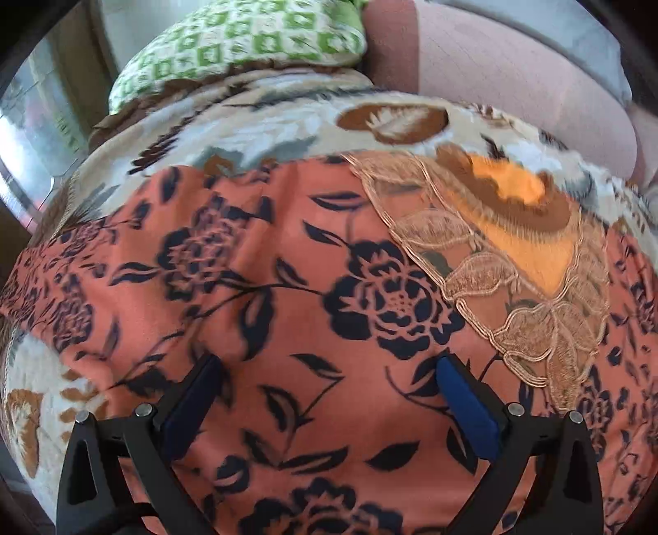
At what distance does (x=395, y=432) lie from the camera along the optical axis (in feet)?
0.305

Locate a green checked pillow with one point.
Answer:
[247,46]

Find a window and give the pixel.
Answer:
[37, 123]

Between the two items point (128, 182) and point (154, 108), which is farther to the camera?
point (154, 108)

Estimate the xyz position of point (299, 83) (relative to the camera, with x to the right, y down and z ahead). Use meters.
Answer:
(-0.039, -0.270, 0.262)

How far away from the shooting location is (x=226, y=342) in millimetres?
111

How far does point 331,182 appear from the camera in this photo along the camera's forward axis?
15.7cm

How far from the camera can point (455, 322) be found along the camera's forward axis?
11.6 cm

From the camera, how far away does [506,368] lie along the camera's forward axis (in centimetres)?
10.2

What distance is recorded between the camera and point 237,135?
8.54 inches

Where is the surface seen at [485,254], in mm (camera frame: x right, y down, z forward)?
(98, -18, 134)

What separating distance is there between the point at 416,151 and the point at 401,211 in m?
0.098

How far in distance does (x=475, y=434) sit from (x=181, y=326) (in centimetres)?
13.9

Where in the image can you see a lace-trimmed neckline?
[527, 264]

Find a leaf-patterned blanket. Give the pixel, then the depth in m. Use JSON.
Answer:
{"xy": [267, 123], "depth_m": 0.226}

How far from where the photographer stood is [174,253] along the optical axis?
0.135 metres

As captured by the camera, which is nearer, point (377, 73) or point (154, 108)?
point (154, 108)

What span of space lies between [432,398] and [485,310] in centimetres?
5.7

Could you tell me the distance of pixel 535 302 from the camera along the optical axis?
118 mm

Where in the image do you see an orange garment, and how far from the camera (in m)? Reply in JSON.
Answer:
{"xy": [287, 329], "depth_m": 0.115}

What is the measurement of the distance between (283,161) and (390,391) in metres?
0.187

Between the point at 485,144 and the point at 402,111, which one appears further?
the point at 402,111
